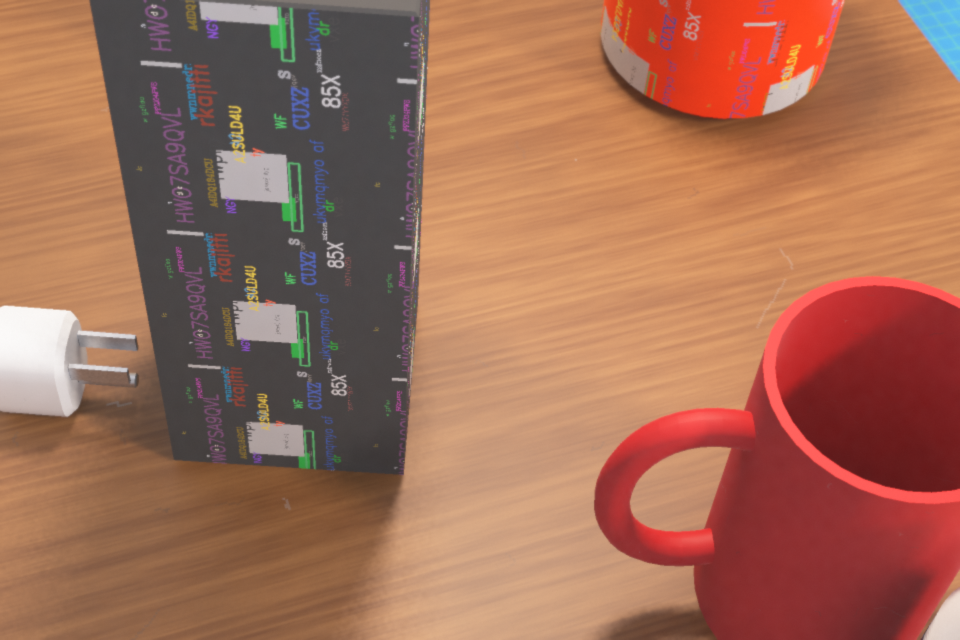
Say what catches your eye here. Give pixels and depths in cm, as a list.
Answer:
- plug (53, 361): 46.3 cm

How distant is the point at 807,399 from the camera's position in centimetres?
44.2

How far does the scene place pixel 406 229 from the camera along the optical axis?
39.0 centimetres

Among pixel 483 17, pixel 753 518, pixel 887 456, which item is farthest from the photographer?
pixel 483 17

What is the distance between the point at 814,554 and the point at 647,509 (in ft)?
0.307

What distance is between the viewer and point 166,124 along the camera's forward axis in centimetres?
36.4

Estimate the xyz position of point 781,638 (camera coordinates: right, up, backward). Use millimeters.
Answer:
(83, -88, -428)

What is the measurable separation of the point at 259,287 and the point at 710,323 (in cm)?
17.9

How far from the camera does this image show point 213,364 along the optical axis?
43.9 centimetres

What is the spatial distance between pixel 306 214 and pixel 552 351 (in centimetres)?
14.9

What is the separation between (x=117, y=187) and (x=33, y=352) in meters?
0.103

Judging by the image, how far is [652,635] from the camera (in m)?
0.453

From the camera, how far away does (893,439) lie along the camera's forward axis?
1.473 ft

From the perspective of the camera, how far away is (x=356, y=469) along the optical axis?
480mm

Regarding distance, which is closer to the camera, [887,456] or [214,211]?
[214,211]

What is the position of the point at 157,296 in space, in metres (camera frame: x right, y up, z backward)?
(-0.087, 0.006, -0.416)

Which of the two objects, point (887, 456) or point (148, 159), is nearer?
point (148, 159)

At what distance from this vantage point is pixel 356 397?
449mm
